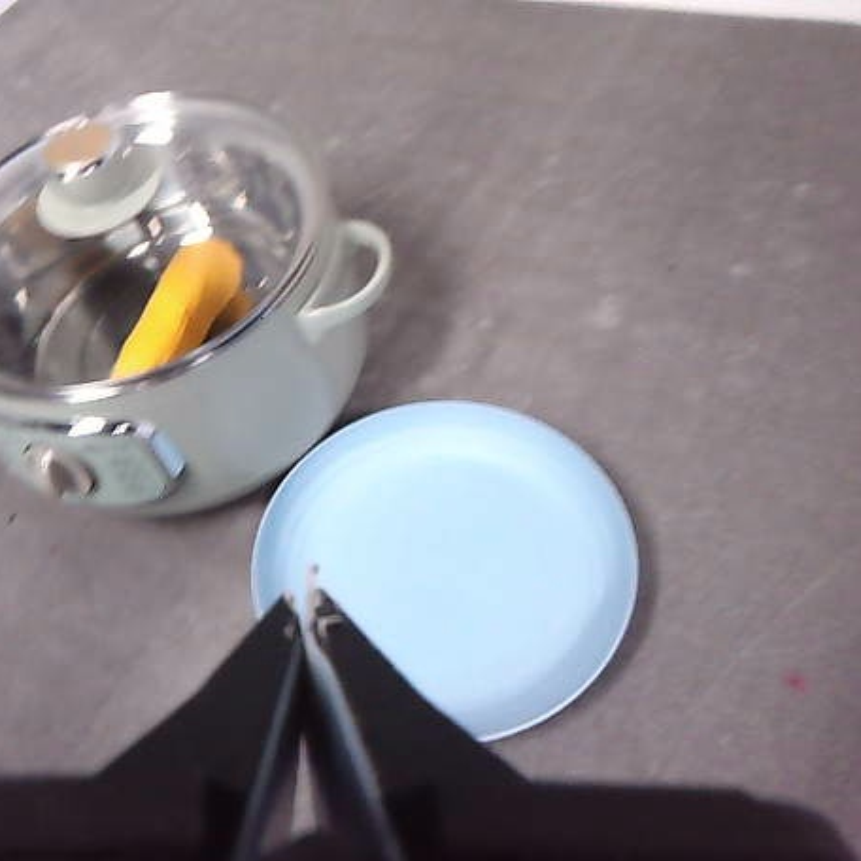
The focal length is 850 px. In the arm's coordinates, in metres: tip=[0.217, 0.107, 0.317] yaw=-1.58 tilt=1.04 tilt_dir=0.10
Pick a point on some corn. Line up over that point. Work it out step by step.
Corn: pixel (178, 306)
Spot straight below the gripper: below the image
Gap right in the image ≈ -0.110 m
Gap up in the image ≈ 0.302 m
Image right, in the arm's axes = (cos(yaw), sin(yaw)) = (cos(-1.58), sin(-1.58)) = (-0.009, -1.000)
Image up, in the arm's axes = (-sin(yaw), cos(yaw)) = (1.000, -0.009)
Move = gap right * image right + gap up * image up = -0.110 * (-0.009, -1.000) + 0.302 * (1.000, -0.009) = (0.303, 0.107) m
Target = tip + move = (0.217, 0.107) + (0.303, 0.107) = (0.520, 0.214) m
Length of the move = sqrt(0.303^2 + 0.107^2) = 0.321 m
Lined up before moving (within 0.02 m)? 0.321 >= 0.02, so no
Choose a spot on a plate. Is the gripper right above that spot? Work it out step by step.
Plate: pixel (452, 559)
Spot straight below the gripper: below the image
Gap right in the image ≈ 0.030 m
Gap up in the image ≈ 0.175 m
Image right, in the arm's axes = (cos(yaw), sin(yaw)) = (cos(-1.58), sin(-1.58)) = (-0.009, -1.000)
Image up, in the arm's axes = (-sin(yaw), cos(yaw)) = (1.000, -0.009)
Move = gap right * image right + gap up * image up = 0.030 * (-0.009, -1.000) + 0.175 * (1.000, -0.009) = (0.175, -0.032) m
Target = tip + move = (0.217, 0.107) + (0.175, -0.032) = (0.392, 0.075) m
Length of the move = sqrt(0.175^2 + (-0.032)^2) = 0.178 m
Lined up (within 0.02 m)? 0.178 >= 0.02, so no
